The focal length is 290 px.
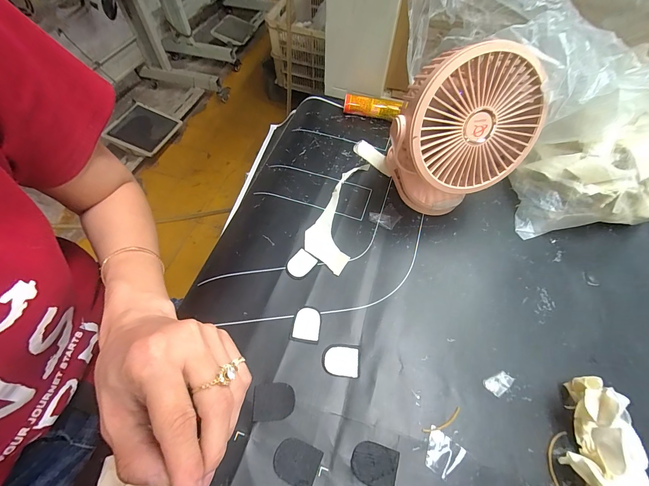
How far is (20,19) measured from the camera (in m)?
0.191

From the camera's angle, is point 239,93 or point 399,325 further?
point 239,93

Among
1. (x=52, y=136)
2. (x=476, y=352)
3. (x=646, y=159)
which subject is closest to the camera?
(x=52, y=136)

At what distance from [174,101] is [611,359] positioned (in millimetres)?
1813

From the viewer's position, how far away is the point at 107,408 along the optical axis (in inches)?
6.47

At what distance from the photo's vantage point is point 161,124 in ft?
4.328

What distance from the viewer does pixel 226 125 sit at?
142.4 centimetres

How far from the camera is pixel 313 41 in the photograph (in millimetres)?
1118

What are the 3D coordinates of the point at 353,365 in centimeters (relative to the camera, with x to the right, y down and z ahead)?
(2.7, 11.0, 26.5)

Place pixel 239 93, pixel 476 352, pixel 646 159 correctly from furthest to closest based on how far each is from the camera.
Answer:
pixel 239 93
pixel 646 159
pixel 476 352

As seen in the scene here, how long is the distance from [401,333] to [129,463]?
218mm

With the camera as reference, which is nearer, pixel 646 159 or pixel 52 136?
pixel 52 136

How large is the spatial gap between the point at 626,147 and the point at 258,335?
42.1 centimetres

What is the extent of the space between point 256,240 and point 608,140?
38.7 centimetres

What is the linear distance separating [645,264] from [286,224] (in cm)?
40.2

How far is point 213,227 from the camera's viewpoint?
118.9 centimetres

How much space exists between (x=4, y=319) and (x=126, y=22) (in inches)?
66.47

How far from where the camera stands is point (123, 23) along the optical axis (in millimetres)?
1324

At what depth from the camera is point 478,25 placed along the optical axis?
33.6 centimetres

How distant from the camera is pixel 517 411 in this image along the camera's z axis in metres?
0.246

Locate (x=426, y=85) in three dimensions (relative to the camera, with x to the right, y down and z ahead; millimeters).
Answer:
(85, -132, 243)

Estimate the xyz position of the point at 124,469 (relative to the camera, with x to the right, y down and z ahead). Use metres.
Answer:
(-0.099, 0.112, 0.147)

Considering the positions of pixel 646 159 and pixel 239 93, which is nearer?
pixel 646 159
